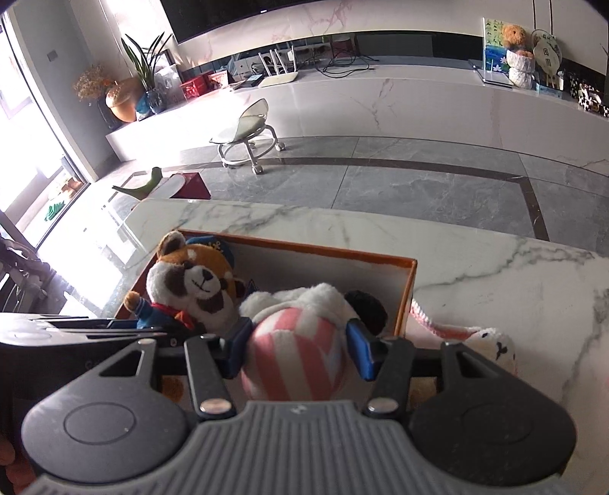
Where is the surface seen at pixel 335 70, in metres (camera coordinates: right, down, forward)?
(0.171, -0.907, 1.173)

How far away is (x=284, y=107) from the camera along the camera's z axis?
128.4 cm

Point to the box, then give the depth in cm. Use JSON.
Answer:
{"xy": [304, 249], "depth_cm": 20.2}

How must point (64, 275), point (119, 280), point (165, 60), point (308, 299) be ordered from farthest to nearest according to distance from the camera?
point (165, 60)
point (64, 275)
point (119, 280)
point (308, 299)

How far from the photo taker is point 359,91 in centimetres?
109.9

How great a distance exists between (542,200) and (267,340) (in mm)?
1185

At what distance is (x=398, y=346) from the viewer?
0.090 meters

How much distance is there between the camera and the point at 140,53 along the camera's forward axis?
1266 millimetres

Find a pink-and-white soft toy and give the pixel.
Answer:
(472, 342)

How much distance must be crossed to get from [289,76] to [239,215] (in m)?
1.147

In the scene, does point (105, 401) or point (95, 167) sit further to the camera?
point (95, 167)

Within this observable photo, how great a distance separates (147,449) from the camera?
1.54 inches

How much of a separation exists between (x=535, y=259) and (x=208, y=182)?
136.7cm

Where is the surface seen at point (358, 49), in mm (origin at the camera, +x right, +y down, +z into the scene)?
(299, -1061, 1163)

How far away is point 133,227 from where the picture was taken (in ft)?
1.642

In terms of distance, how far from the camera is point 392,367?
7.6cm

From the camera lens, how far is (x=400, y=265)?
17.6cm

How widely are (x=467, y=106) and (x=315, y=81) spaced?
0.689 meters

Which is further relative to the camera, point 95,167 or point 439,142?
point 95,167
